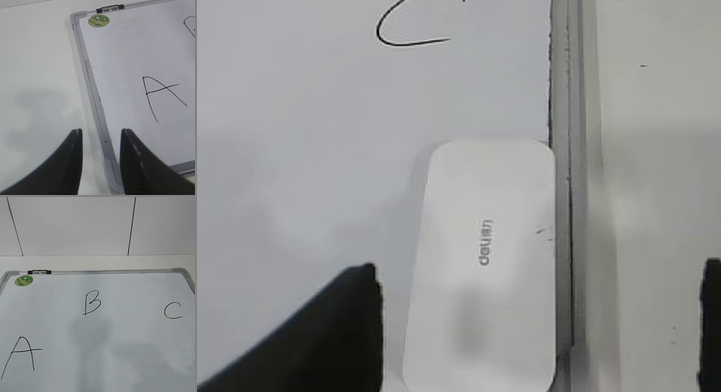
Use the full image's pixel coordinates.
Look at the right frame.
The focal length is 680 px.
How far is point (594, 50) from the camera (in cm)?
42.6
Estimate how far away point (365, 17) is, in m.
0.43
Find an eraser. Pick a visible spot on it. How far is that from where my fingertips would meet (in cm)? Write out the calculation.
Where the fingertips would meet: at (538, 307), depth ≈ 12.1 cm
Eraser: at (482, 271), depth ≈ 29.0 cm
Forward = object depth - fingertip depth = 29.0 - 12.1 = 16.9 cm
Right of the fingertips ≈ -2.5 cm
Down from the fingertips ≈ 2.0 cm
Distance = sqrt(forward^2 + right^2 + down^2) = sqrt(16.9^2 + (-2.5)^2 + 2.0^2) = 17.2 cm
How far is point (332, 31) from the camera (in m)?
0.43
